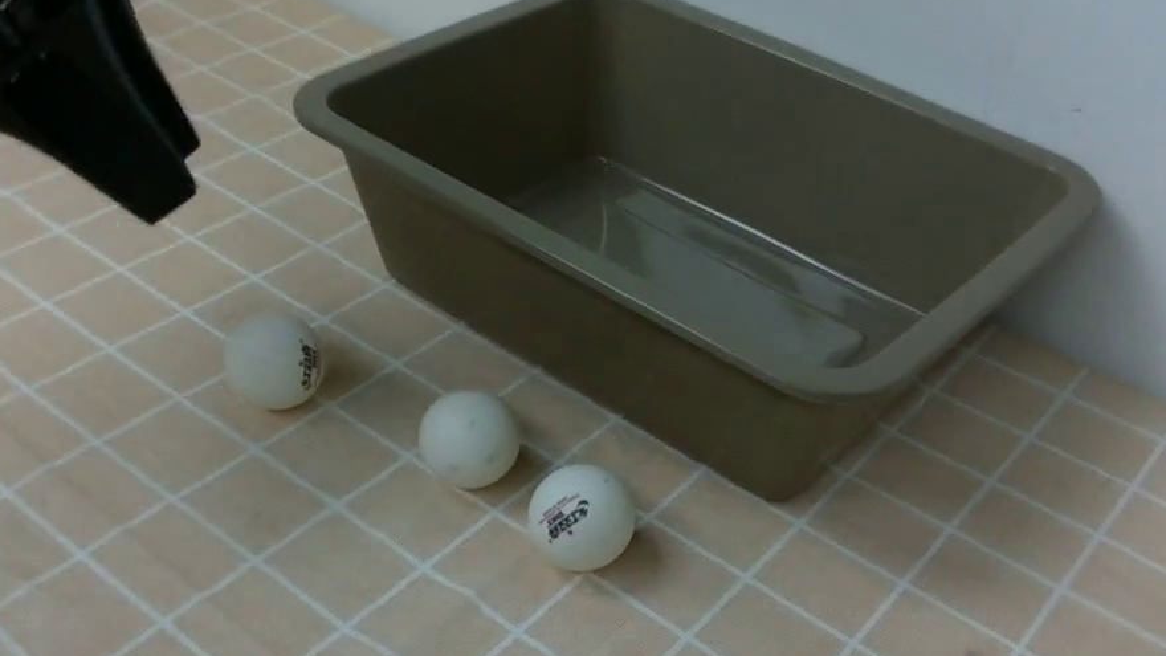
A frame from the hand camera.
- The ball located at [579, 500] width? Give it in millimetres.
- I'd put it at 40 millimetres.
